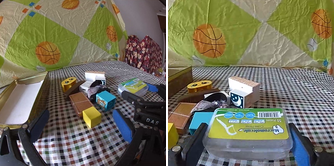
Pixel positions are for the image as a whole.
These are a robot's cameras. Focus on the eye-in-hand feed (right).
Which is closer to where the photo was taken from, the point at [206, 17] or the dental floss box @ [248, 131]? The dental floss box @ [248, 131] sits closer.
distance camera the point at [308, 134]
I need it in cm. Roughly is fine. About 19 cm from the camera.
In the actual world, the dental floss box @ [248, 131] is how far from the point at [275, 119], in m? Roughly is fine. The distance is about 0.03 m.
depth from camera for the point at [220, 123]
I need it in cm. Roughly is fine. About 10 cm.
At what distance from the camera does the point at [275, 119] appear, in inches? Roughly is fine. I'd say 4 in.
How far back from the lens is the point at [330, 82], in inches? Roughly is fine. The depth is 18 in.
